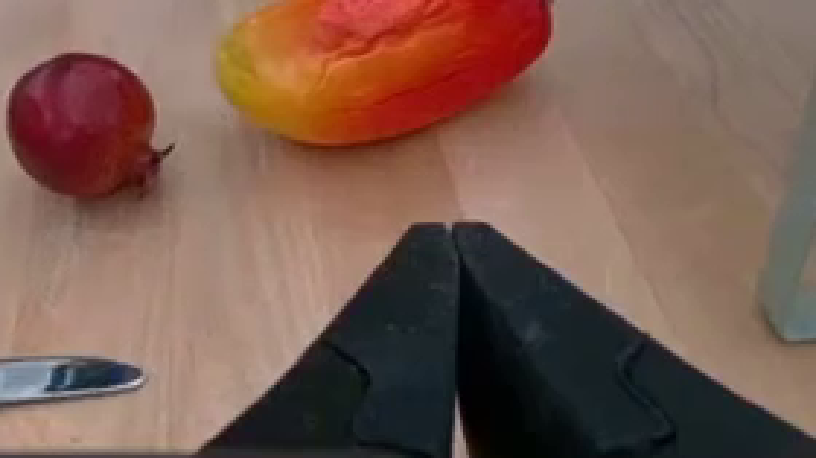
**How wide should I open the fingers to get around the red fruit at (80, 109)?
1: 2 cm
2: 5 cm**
2

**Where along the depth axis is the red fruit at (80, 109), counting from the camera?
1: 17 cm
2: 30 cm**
2

